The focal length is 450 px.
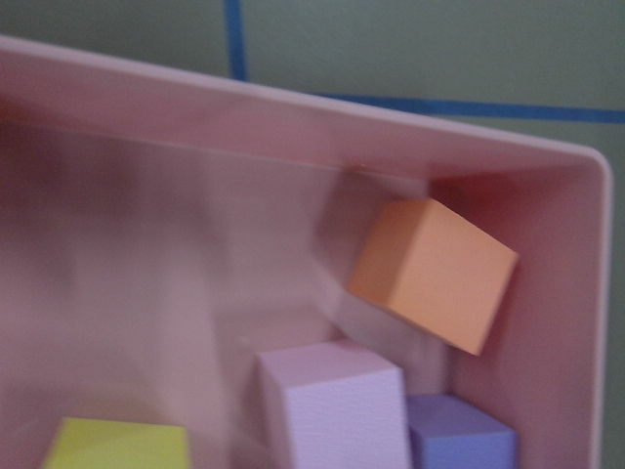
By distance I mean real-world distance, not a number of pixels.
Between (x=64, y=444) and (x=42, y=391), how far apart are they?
0.040m

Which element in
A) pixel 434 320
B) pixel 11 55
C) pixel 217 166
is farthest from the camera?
pixel 217 166

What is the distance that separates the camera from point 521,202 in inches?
10.70

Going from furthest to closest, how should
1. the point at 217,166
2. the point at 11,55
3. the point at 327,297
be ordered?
the point at 327,297, the point at 217,166, the point at 11,55

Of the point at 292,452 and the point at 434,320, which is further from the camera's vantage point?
the point at 434,320

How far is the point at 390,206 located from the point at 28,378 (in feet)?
0.737

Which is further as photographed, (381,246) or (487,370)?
(487,370)

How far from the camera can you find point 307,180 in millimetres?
281

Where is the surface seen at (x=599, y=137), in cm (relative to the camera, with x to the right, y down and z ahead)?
(22.1, -7.7, 34.9)

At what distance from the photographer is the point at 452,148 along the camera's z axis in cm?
22.3

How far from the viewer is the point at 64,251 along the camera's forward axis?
24.4cm

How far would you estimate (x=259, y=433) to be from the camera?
27.8 cm

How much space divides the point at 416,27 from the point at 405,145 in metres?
0.121

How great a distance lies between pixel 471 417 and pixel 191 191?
0.215 meters

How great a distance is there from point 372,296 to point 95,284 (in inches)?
6.01

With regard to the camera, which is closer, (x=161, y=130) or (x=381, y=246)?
(x=161, y=130)

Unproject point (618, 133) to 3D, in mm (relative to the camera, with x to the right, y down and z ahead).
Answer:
(240, -81, 354)

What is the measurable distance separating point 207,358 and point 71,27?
0.197m

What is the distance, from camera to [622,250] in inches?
14.15

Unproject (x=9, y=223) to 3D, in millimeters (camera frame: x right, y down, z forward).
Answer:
(-159, -7, 236)

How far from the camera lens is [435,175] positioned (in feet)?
0.951

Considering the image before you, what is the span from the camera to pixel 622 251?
35.9 centimetres

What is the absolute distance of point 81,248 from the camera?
0.808 feet
